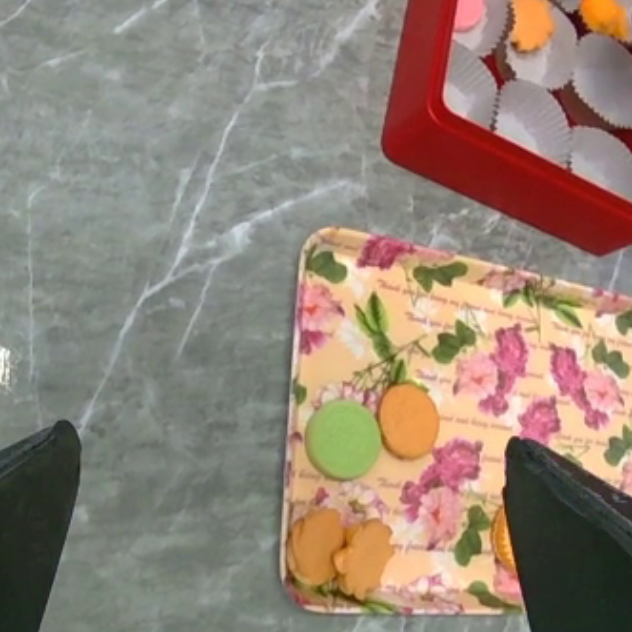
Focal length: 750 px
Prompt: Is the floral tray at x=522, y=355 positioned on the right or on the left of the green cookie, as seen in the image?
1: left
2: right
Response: 2

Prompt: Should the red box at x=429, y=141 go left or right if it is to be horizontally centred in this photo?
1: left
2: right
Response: 1

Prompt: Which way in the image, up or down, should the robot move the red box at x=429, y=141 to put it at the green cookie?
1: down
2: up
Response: 1

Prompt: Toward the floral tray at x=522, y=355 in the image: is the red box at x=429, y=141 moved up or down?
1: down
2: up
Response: 1

